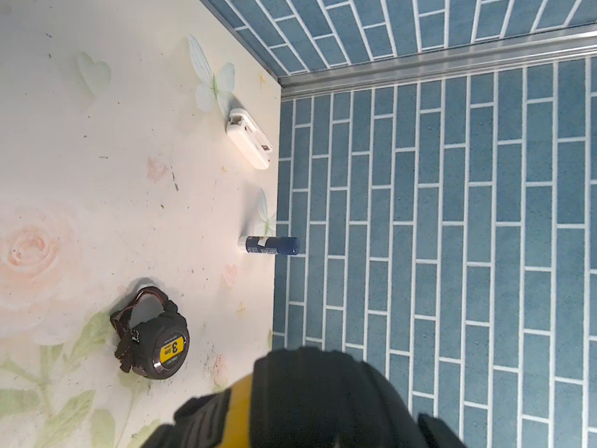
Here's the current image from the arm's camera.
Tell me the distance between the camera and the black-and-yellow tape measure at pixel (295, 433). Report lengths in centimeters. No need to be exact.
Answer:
Estimated at 7 cm.
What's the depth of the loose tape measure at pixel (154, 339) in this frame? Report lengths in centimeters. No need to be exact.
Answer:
Roughly 34 cm.
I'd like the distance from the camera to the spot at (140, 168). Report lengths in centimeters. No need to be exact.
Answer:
Looks like 36 cm.
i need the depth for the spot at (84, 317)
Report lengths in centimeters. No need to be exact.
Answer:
Roughly 31 cm from the viewpoint.
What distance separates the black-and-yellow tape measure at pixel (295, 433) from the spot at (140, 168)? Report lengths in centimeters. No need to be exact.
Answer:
Roughly 35 cm in a straight line.
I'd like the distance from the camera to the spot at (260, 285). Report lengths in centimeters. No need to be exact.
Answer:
64 cm, roughly.
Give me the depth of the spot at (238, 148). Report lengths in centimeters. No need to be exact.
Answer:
Depth: 55 cm.
